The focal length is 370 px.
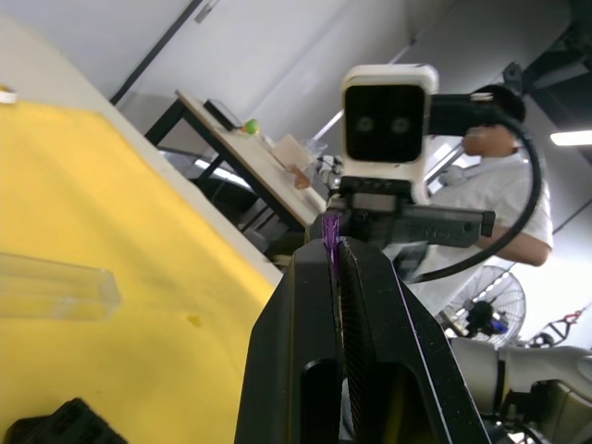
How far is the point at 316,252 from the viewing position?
0.083 metres

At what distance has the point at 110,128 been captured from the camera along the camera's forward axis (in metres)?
0.592

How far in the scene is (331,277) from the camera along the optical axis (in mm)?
73

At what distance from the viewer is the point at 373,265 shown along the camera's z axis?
2.99 inches

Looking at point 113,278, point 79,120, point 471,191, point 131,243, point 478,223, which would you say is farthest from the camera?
point 471,191

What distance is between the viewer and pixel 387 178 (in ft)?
0.660

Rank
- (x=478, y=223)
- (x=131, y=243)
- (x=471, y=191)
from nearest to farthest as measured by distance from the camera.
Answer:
(x=478, y=223), (x=131, y=243), (x=471, y=191)

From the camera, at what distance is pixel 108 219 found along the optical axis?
408 mm

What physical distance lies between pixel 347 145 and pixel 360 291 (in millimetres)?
146

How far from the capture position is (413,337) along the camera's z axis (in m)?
0.060

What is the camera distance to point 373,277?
0.072 metres

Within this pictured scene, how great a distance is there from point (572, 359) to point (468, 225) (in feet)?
0.778

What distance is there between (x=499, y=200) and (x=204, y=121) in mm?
1026

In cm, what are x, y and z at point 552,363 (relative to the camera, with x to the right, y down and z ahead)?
(22.7, 12.7, 31.8)

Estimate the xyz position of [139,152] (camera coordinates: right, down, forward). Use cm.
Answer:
(-28.0, -12.1, 64.7)

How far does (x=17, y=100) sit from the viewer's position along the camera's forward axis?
43.7cm

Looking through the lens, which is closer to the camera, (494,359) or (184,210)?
(494,359)

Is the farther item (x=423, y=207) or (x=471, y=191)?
(x=471, y=191)

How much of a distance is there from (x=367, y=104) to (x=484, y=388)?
30.3 centimetres

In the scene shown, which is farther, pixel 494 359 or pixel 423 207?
pixel 494 359

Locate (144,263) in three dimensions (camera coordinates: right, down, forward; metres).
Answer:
(-0.165, 0.047, 0.395)

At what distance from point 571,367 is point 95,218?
0.477m

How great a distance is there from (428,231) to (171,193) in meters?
0.501
